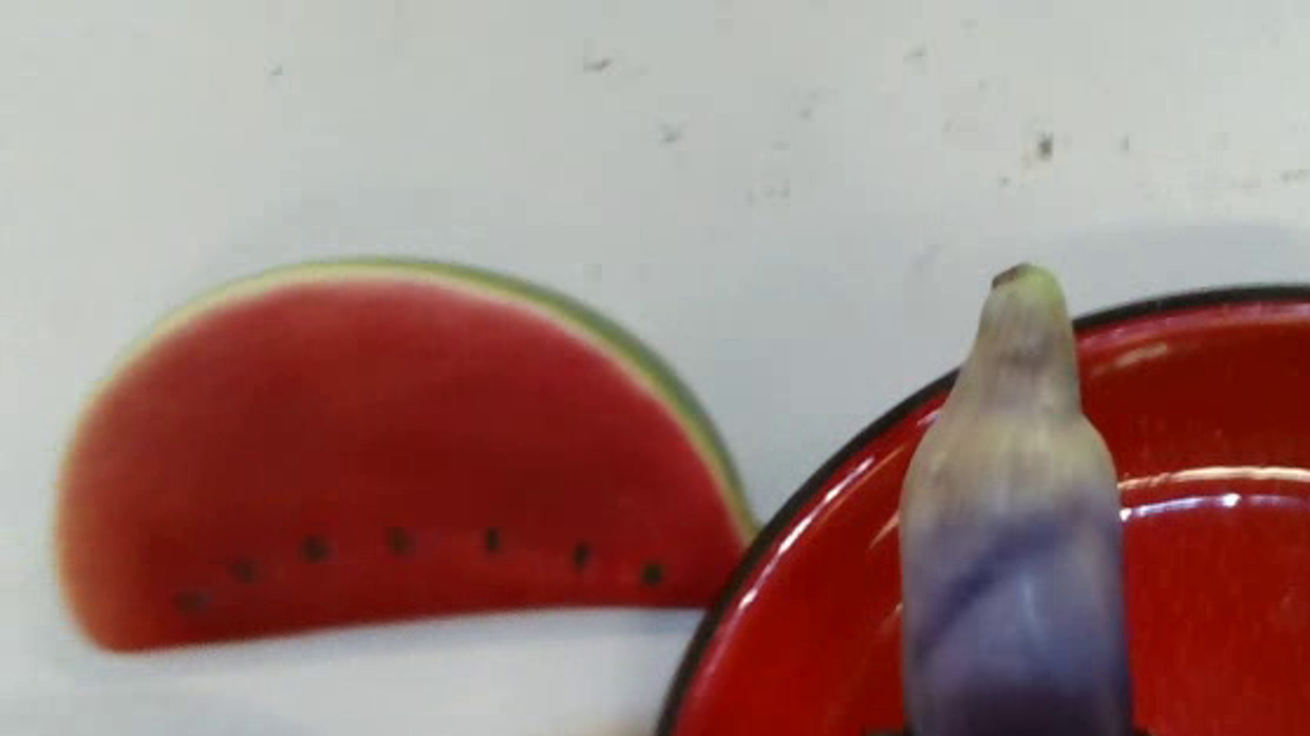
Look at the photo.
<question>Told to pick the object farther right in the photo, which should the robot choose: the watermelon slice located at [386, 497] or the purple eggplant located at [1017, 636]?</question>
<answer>The purple eggplant.</answer>
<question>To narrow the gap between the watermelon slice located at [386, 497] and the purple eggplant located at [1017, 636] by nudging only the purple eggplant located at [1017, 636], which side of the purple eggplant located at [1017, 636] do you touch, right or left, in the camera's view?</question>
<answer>Right.</answer>
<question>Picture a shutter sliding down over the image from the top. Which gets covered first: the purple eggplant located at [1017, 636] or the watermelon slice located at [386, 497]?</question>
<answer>The watermelon slice.</answer>
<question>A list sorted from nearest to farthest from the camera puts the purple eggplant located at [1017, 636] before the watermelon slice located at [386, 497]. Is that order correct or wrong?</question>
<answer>Correct.</answer>
